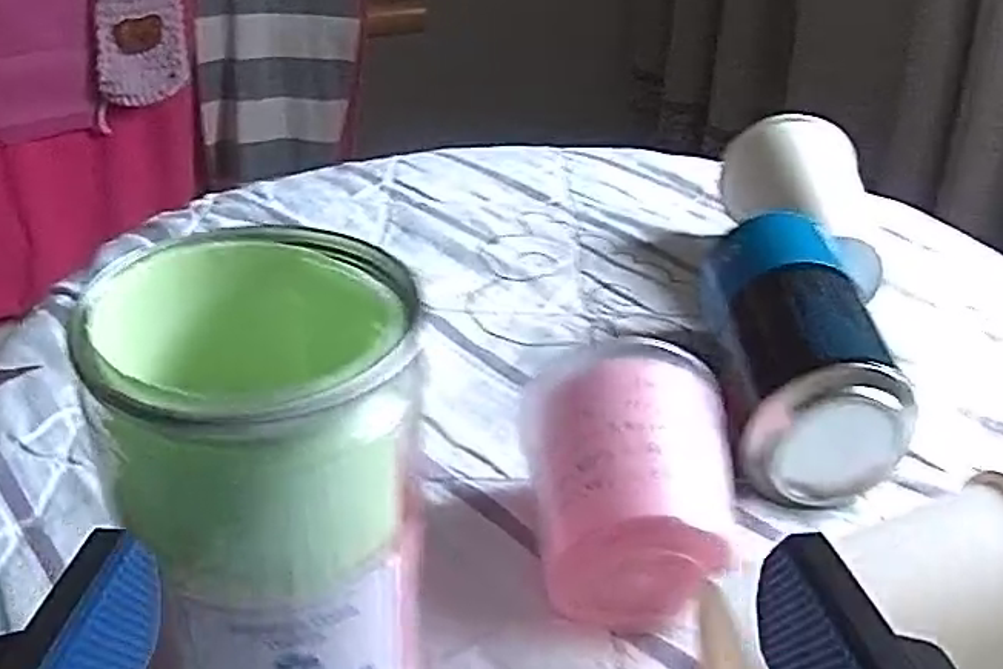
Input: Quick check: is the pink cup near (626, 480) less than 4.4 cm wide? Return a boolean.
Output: false
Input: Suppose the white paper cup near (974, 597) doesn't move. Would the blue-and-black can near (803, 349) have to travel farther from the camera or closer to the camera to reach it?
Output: closer
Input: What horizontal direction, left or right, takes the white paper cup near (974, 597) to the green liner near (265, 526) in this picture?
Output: left
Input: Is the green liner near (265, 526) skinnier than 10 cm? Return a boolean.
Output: true
